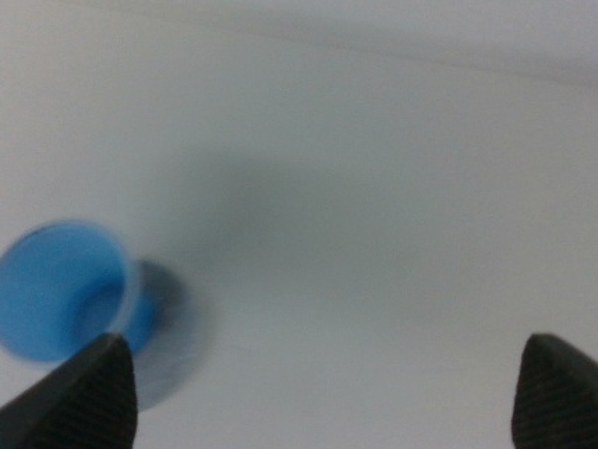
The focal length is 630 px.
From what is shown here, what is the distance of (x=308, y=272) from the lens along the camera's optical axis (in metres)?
0.378

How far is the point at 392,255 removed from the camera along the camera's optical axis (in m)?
0.380

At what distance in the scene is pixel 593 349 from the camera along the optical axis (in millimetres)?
357

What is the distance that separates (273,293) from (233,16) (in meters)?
0.192

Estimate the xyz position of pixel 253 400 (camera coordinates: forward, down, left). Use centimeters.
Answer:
(35.0, 9.8, 2.6)

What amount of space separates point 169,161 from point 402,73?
0.166m

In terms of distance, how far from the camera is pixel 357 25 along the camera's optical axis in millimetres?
408

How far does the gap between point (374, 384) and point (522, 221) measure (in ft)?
0.438

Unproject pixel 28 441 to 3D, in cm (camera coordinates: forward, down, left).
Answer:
(7.9, 2.7, 3.4)

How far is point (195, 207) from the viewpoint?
39.8cm

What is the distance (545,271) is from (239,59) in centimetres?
24.0

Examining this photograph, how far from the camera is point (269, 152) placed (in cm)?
40.9

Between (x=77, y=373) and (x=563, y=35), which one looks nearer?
(x=77, y=373)

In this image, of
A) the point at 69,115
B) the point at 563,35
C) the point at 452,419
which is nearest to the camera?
the point at 452,419

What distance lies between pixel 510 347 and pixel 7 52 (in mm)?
388

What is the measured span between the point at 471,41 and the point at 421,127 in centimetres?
6.1

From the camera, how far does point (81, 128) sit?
0.422 metres

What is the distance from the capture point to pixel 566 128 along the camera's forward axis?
0.403 m

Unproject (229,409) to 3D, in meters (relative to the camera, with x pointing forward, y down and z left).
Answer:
(0.349, 0.102, 0.039)

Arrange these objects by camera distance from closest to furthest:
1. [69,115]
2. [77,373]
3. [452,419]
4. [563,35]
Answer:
[77,373], [452,419], [563,35], [69,115]

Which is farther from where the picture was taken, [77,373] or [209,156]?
[209,156]

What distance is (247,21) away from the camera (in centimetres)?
42.9
